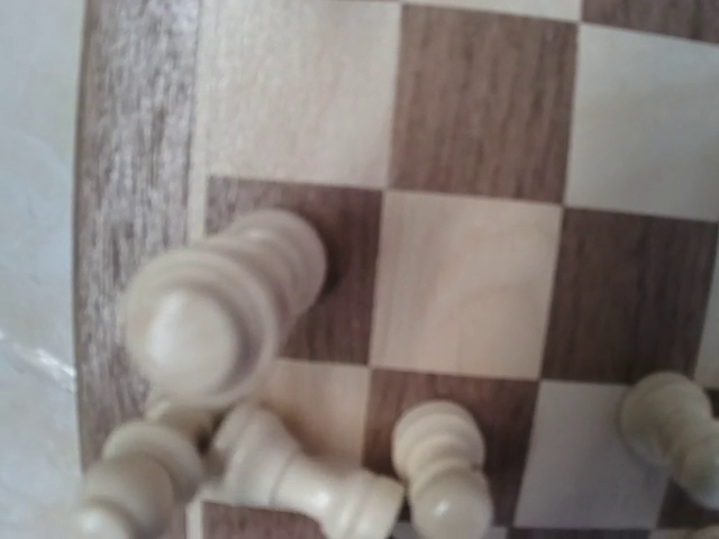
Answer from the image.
farther item, the spot at pixel [28, 366] vs the spot at pixel [300, 179]: The spot at pixel [28, 366].
measured distance the spot at pixel [699, 51] to the spot at pixel [129, 227]: 103 millimetres.
more distant of the spot at pixel [29, 263] / the spot at pixel [699, 51]: The spot at pixel [29, 263].
direct distance the spot at pixel [29, 263]–the spot at pixel [28, 366]: 26 millimetres.
camera range to the spot at pixel [129, 227]: 96 millimetres.
